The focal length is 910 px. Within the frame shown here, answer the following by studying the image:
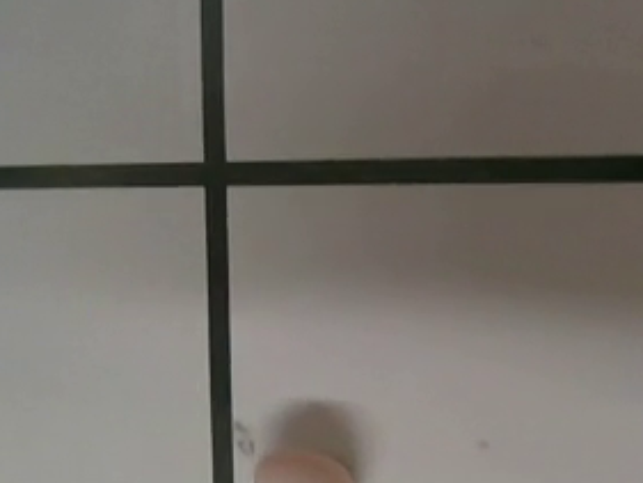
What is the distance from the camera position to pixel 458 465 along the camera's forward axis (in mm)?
140

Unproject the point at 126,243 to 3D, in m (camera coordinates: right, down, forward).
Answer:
(-0.033, 0.001, 0.158)

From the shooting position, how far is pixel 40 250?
16.3 cm

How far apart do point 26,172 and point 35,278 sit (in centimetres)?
1.8

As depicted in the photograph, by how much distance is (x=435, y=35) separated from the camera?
5.48 inches

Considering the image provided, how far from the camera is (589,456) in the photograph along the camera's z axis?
0.436 ft

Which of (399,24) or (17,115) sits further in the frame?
(17,115)

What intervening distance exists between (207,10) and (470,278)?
0.198ft

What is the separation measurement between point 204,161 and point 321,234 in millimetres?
23

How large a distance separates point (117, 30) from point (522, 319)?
0.082 meters

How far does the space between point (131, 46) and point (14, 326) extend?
0.175ft

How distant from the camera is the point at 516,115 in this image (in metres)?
0.136

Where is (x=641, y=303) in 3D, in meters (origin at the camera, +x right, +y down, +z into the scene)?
(0.047, 0.009, 0.130)

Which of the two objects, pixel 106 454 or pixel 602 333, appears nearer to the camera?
pixel 602 333

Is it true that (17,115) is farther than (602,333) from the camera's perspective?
Yes

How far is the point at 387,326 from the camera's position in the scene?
14.3cm

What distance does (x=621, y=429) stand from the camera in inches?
5.17

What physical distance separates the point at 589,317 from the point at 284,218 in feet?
0.166

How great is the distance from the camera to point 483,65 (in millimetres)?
137

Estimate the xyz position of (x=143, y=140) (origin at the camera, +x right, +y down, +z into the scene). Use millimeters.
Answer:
(-29, -16, 156)

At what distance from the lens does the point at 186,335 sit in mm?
154
